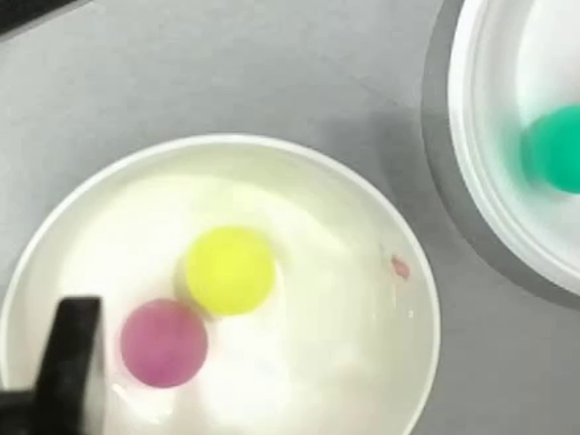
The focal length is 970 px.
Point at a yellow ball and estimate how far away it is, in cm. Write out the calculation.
Pixel: (229, 269)
Edge pixels: (229, 224), (229, 317)
Size in pixels = 317 − 224 = 93 px
Actual size ≈ 4.0 cm
Depth = focal length × actual size / size in pixels = 970 × 4.0 / 93 = 41.7 cm
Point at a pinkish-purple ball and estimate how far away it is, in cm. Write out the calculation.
Pixel: (163, 344)
Edge pixels: (162, 299), (162, 389)
Size in pixels = 389 − 299 = 90 px
Actual size ≈ 4.0 cm
Depth = focal length × actual size / size in pixels = 970 × 4.0 / 90 = 43.1 cm
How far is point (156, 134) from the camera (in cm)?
44.3
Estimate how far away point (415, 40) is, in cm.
43.4
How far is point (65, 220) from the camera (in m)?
0.39
